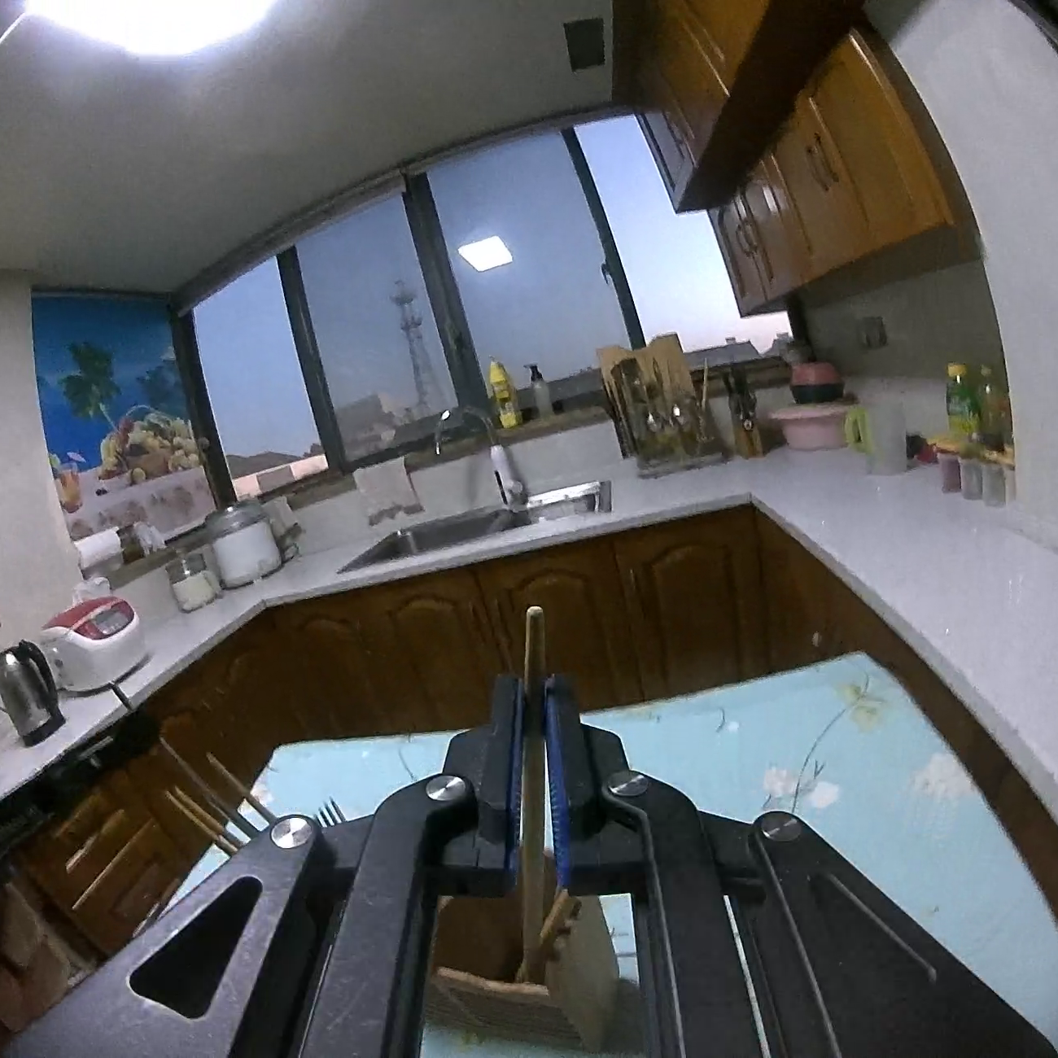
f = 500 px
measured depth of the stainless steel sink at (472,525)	62 in
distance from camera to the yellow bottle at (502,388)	65 in
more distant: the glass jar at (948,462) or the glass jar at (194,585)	the glass jar at (194,585)
